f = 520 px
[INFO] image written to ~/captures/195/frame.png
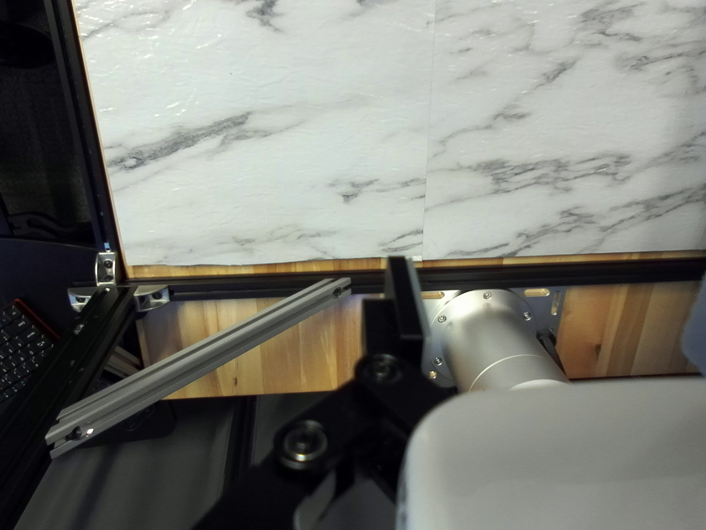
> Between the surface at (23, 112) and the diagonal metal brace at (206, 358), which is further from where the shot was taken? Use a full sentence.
Between the diagonal metal brace at (206, 358) and the surface at (23, 112), the more distant from the lens is the surface at (23, 112).
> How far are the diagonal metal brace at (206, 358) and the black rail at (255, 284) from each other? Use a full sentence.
The Euclidean distance from the diagonal metal brace at (206, 358) to the black rail at (255, 284) measures 13.8 centimeters.
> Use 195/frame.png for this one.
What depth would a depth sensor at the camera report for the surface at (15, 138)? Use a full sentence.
The surface at (15, 138) has a depth from the camera of 130.5 centimeters.
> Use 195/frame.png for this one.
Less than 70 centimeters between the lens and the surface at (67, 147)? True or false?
False.
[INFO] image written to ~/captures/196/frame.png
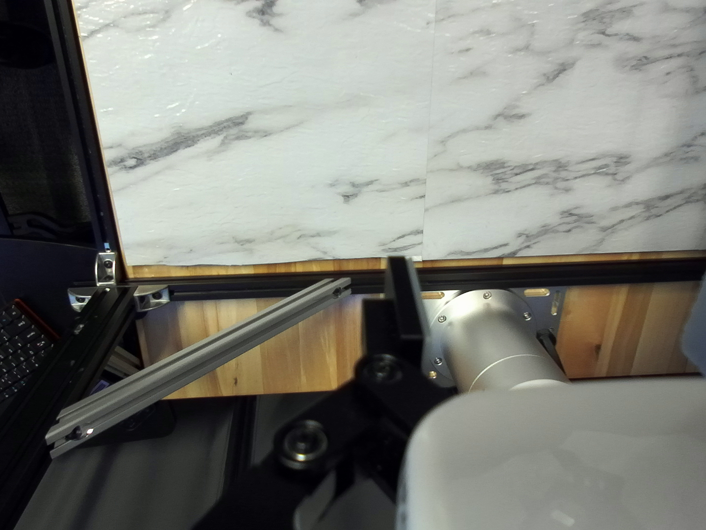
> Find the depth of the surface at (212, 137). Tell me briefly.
The camera depth at the surface at (212, 137) is 48.0 centimeters.
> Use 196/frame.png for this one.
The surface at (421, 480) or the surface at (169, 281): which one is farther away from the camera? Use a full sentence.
Looking at the surface at (421, 480) and the surface at (169, 281), the one further back is the surface at (169, 281).
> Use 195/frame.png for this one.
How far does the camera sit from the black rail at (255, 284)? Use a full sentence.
Looking through the camera, the black rail at (255, 284) is about 53.8 centimeters away.
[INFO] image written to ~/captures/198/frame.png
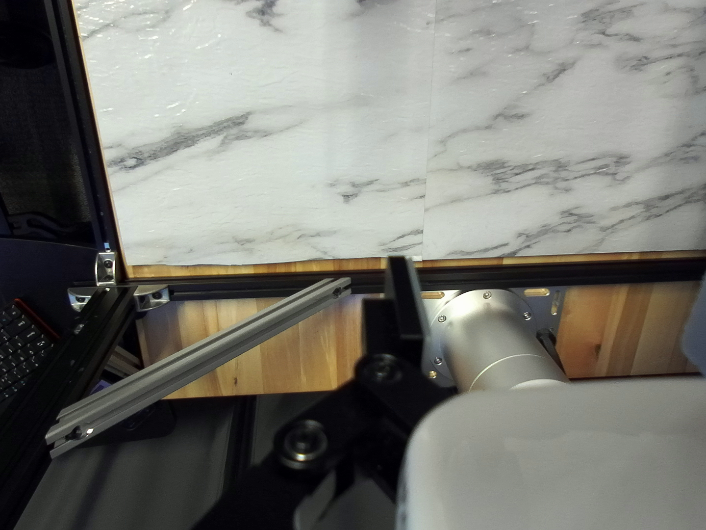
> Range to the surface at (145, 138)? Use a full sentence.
The z-distance from the camera to the surface at (145, 138) is 47.5 centimeters.
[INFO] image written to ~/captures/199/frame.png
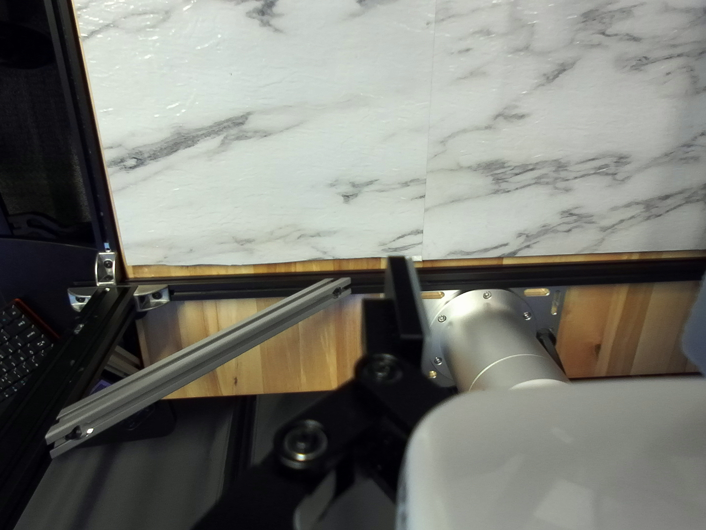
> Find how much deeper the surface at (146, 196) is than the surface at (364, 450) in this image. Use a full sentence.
In this image, the surface at (146, 196) is behind the surface at (364, 450) by roughly 39.8 centimeters.
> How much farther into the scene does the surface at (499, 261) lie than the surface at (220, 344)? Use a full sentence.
Along the depth axis, the surface at (499, 261) lies beyond the surface at (220, 344) by 13.6 centimeters.
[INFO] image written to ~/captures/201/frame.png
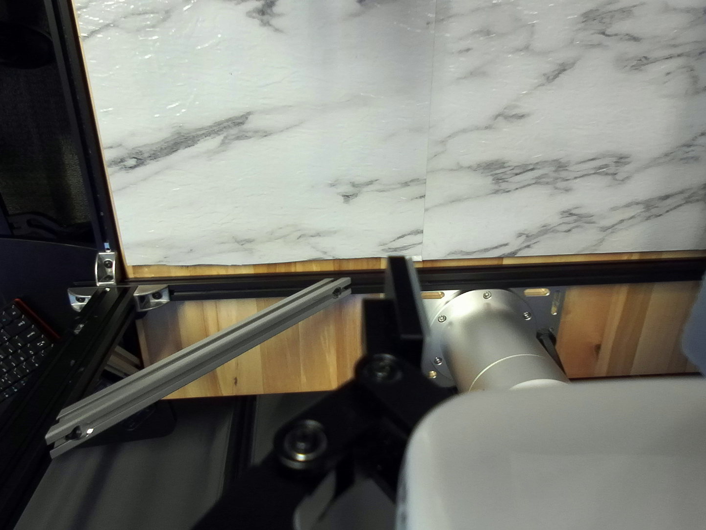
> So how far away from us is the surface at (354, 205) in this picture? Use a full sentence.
The distance from the camera to the surface at (354, 205) comes out to 51.9 centimeters.
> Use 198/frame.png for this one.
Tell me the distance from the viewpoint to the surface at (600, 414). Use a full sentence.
Looking through the camera, the surface at (600, 414) is about 7.3 centimeters away.
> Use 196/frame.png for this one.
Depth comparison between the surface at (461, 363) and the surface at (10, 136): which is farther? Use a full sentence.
Comparing how far the surface at (461, 363) and the surface at (10, 136) are from the camera, the farther is the surface at (10, 136).
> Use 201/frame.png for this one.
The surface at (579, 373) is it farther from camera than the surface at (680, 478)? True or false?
True.
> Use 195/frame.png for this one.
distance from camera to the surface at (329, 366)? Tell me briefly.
The depth of the surface at (329, 366) is 60.6 centimeters.
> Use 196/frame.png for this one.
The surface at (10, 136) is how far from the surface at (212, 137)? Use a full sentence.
The segment joining the surface at (212, 137) and the surface at (10, 136) has a length of 112.7 centimeters.
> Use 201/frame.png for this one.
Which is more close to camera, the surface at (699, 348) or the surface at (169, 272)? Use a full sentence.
Comparing the surface at (699, 348) with the surface at (169, 272), the nearer to the camera is the surface at (699, 348).
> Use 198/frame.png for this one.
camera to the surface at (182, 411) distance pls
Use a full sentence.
The distance from the camera to the surface at (182, 411) comes out to 104.8 centimeters.
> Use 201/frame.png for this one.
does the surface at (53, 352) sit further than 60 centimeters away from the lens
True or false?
False.
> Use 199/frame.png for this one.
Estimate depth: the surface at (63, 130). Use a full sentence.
As far as I can tell, the surface at (63, 130) is 128.7 centimeters from the camera.
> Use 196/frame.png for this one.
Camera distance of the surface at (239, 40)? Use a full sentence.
From the lens, the surface at (239, 40) is about 44.9 centimeters away.
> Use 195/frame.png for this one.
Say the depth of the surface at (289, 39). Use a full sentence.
Looking through the camera, the surface at (289, 39) is about 45.3 centimeters away.
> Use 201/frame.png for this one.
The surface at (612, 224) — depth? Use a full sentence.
Seen from the camera, the surface at (612, 224) lies at a depth of 55.7 centimeters.
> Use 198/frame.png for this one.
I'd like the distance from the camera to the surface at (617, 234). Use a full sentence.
Relative to the camera, the surface at (617, 234) sits at a depth of 56.3 centimeters.
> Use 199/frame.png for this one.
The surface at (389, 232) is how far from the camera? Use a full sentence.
From where the picture was taken, the surface at (389, 232) is about 53.4 centimeters away.
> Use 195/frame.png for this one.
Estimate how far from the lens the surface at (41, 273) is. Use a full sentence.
Relative to the camera, the surface at (41, 273) sits at a depth of 71.6 centimeters.
